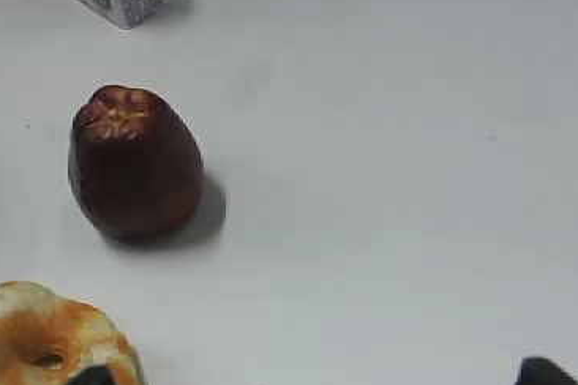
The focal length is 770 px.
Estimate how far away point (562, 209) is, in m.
0.433
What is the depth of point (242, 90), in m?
0.506
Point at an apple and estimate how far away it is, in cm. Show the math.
Location: (136, 163)
Edge pixels: (136, 89), (136, 240)
Size in the image = 240 - 89 = 151 px
Physical size ~ 8.1 cm
Depth = focal length * physical size / size in the image = 770 * 8.1 / 151 = 41.3 cm
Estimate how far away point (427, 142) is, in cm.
47.0
